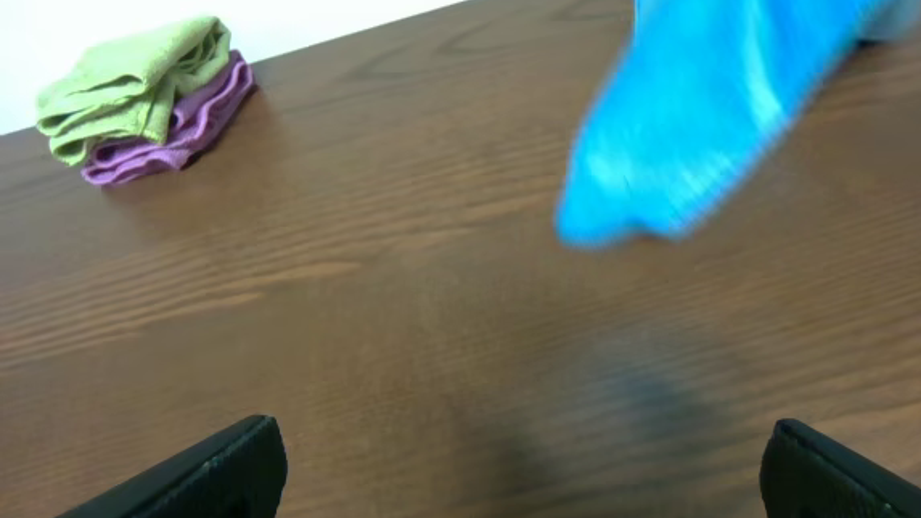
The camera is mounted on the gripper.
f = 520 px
Aiming the end effector at the cloth at (108, 100) requires, in the camera image, a move up.
To be in line with the cloth at (108, 100), the fingertips should slide 0.291 m to the left.
Depth-wise, along the approach, the cloth at (108, 100) lies in front of the fingers by 0.307 m.
